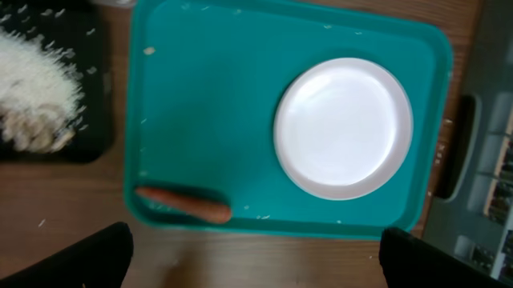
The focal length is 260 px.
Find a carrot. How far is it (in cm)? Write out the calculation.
Position in the image: (207, 210)
Edges: (139, 194), (231, 216)
Size in the image = √((231 − 139)² + (216 − 194)²) = 95 px
Actual size ≈ 12.1 cm
Distance from the camera = focal length × actual size / size in the image = 260 × 12.1 / 95 = 33.1 cm
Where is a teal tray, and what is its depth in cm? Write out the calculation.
Position in the image: (236, 46)
Edges: (127, 107), (438, 127)
Size in the image = √((438 − 127)² + (127 − 107)²) = 312 px
Actual size ≈ 41.4 cm
Distance from the camera = focal length × actual size / size in the image = 260 × 41.4 / 312 = 34.5 cm
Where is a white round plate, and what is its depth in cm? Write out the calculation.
Position in the image: (345, 119)
Edges: (343, 58), (343, 199)
Size in the image = 199 − 58 = 141 px
Actual size ≈ 19.3 cm
Distance from the camera = focal length × actual size / size in the image = 260 × 19.3 / 141 = 35.6 cm
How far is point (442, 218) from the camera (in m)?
0.373
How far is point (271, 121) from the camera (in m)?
0.347
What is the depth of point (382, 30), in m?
0.341
